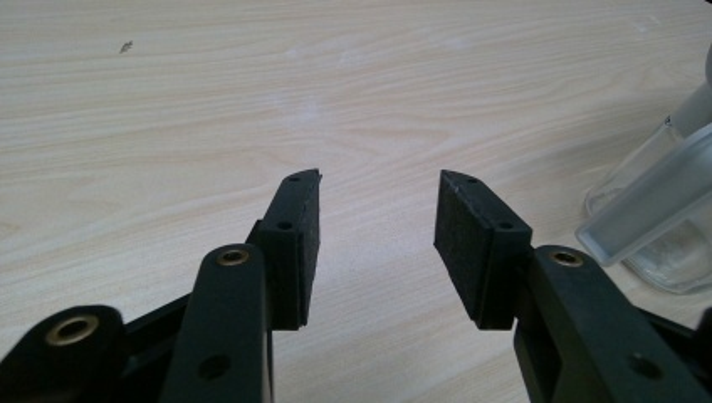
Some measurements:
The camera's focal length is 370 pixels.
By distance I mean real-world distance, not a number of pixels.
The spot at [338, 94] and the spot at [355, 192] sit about 8.8 cm from each other.
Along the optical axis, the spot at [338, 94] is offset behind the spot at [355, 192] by 5.1 cm.
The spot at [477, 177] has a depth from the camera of 22.7 cm.
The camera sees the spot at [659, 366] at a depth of 4.9 cm.
